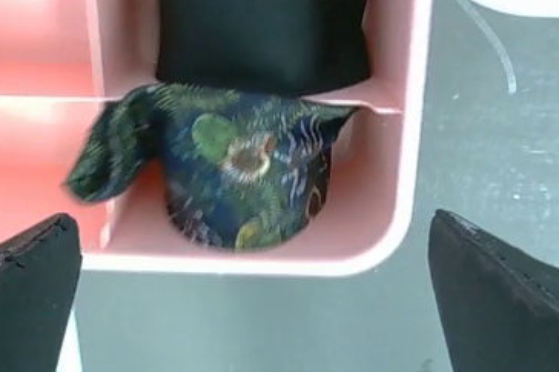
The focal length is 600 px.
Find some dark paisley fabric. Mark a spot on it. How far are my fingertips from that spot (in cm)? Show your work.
Where the fingertips would meet: at (251, 227), depth ≈ 14.9 cm
Dark paisley fabric: at (244, 157), depth ≈ 22.1 cm
Ahead = object depth - fingertip depth = 22.1 - 14.9 = 7.2 cm
Right of the fingertips ≈ -0.2 cm
Down from the fingertips ≈ -1.6 cm
Distance = √(ahead² + right² + down²) = √(7.2² + (-0.2)² + (-1.6)²) = 7.4 cm
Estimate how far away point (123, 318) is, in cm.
35.1
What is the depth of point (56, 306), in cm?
13.2
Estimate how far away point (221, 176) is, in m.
0.224
